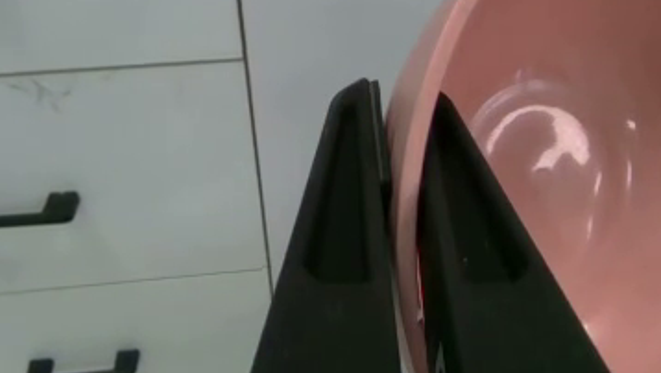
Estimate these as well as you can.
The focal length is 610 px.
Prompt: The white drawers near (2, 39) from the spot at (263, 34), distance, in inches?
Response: 6.1 inches

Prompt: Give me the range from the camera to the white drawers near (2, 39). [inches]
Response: 14.3 inches

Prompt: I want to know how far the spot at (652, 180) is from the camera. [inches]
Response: 7.2 inches

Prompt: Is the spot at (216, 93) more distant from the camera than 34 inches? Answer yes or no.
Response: no

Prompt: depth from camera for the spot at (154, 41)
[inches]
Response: 14.7 inches

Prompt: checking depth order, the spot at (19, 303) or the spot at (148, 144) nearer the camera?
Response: the spot at (148, 144)

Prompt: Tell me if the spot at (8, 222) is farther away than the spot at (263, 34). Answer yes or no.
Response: yes

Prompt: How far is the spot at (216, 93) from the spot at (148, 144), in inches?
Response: 2.6 inches

